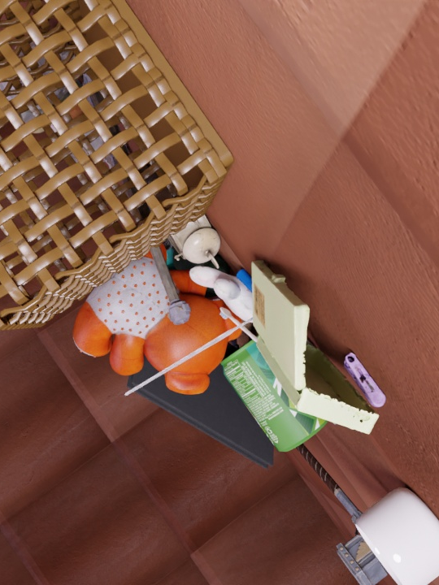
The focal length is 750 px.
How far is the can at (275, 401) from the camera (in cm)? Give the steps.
Edge pixels: (229, 355), (305, 442)
True size across the view ≈ 15.2 cm
Size in pixels = sqrt((305 - 229)^2 + (442 - 355)^2) = 116 px
Depth = focal length * true size / size in pixels = 750 * 15.2 / 116 = 98.3 cm
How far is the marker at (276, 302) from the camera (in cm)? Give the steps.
Edge pixels: (271, 270), (273, 354)
True size across the view ≈ 9.1 cm
Size in pixels = sqrt((273 - 271)^2 + (354 - 270)^2) = 84 px
Depth = focal length * true size / size in pixels = 750 * 9.1 / 84 = 81.2 cm
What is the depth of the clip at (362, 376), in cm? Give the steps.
Edge pixels: (345, 355), (382, 406)
True size across the view ≈ 5.3 cm
Size in pixels = sqrt((382 - 345)^2 + (406 - 355)^2) = 63 px
Depth = focal length * true size / size in pixels = 750 * 5.3 / 63 = 63.1 cm
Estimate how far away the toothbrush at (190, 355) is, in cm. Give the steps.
Edge pixels: (124, 393), (252, 334)
True size across the view ≈ 13.8 cm
Size in pixels = sqrt((252 - 124)^2 + (393 - 334)^2) = 141 px
Depth = focal length * true size / size in pixels = 750 * 13.8 / 141 = 73.4 cm
